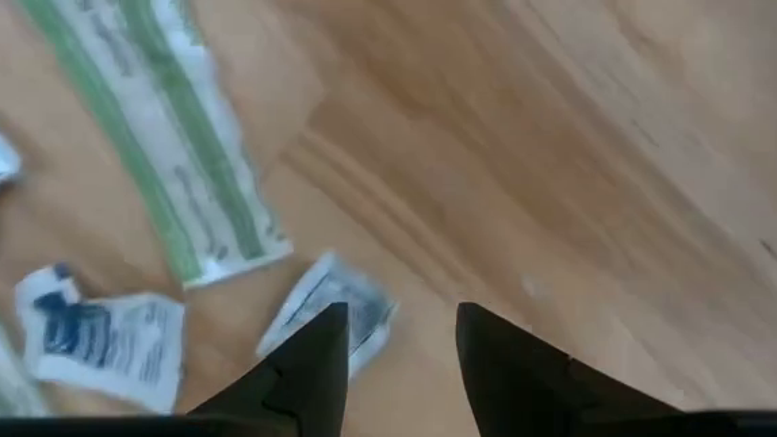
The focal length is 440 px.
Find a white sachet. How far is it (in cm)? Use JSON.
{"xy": [102, 342], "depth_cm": 13.1}
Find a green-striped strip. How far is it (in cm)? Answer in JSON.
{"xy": [77, 62], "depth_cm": 10.3}
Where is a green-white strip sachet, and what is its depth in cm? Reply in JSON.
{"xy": [137, 62], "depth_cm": 10.2}
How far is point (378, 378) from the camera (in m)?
0.13
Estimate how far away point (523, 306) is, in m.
0.12
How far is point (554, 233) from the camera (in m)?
0.11
